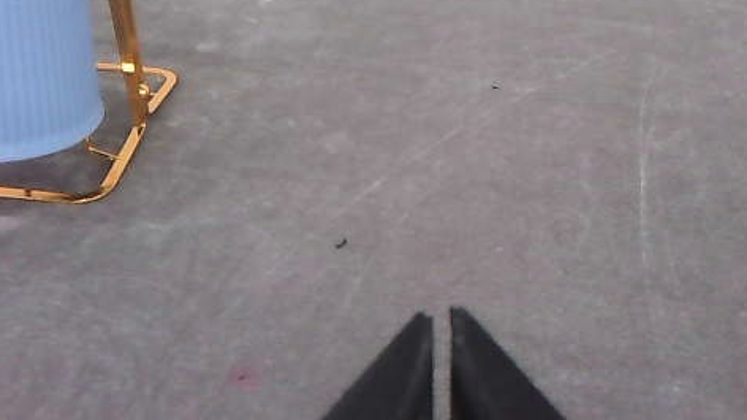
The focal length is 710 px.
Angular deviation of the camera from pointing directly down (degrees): 52 degrees
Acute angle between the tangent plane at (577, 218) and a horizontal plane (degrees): 0 degrees
